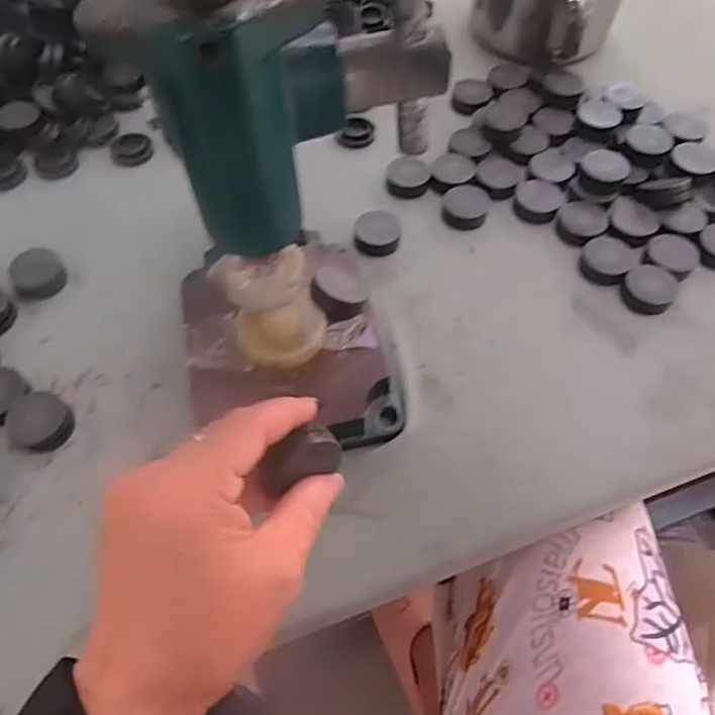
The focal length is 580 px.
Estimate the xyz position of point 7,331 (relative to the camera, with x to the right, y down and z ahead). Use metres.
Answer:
(-0.227, -0.017, 0.378)

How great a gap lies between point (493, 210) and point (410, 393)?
0.546 feet

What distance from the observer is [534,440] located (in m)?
0.335

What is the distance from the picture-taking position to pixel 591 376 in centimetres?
36.1

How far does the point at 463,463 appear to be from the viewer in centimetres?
32.6

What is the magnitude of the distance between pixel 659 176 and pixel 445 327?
0.219 m

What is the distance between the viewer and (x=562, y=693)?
0.326m

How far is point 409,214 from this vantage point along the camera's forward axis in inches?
16.84

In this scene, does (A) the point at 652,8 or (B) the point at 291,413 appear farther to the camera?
(A) the point at 652,8

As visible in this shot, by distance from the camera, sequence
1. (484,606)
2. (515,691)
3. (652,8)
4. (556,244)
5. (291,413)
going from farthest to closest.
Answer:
(652,8)
(556,244)
(484,606)
(515,691)
(291,413)

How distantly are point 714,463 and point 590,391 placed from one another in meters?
0.081

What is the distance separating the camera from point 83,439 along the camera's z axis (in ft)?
1.126

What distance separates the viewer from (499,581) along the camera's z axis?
37.2 cm

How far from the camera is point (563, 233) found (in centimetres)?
41.9

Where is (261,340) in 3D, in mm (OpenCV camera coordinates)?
(-54, -9, 326)

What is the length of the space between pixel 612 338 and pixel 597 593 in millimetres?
156

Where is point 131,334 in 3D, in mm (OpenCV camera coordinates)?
(-147, -15, 381)

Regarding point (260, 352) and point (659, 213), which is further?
point (659, 213)

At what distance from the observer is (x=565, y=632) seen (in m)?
0.335

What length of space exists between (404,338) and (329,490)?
15.0 centimetres

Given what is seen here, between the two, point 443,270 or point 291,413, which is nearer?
point 291,413

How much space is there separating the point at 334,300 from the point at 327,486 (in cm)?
12.1

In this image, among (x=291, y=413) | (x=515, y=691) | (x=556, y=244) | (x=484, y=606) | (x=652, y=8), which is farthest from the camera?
(x=652, y=8)
